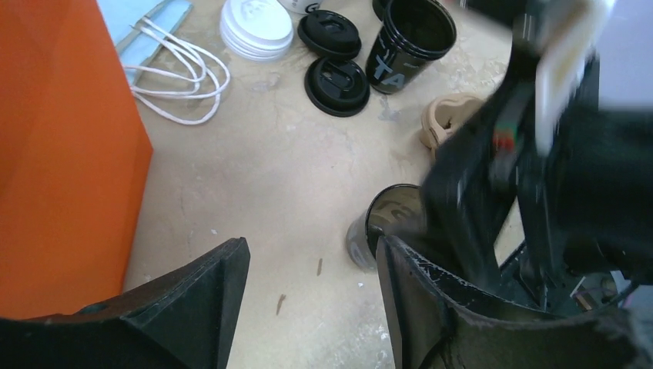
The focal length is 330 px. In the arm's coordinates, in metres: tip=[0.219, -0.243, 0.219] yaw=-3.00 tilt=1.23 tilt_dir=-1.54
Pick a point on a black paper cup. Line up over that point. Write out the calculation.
Black paper cup: pixel (416, 38)
Where the gripper would land: (263, 286)
Offset right in the image ≈ 0.153 m
Offset up in the image ≈ 0.286 m
Image right, in the arm's axes = (cos(yaw), sin(yaw)) = (cos(-3.00), sin(-3.00)) = (-0.990, -0.141)
Image up, in the arm's axes = (-sin(yaw), cos(yaw)) = (0.141, -0.990)
Move = offset right * image right + offset up * image up = 0.153 * (-0.990, -0.141) + 0.286 * (0.141, -0.990) = (-0.111, -0.305) m
Goal = tip + move = (0.219, -0.243) + (-0.111, -0.305) = (0.108, -0.548) m
Distance to move = sqrt((-0.111)^2 + (-0.305)^2) = 0.325 m
Lined up before the move (within 0.02 m)? 0.325 >= 0.02, so no
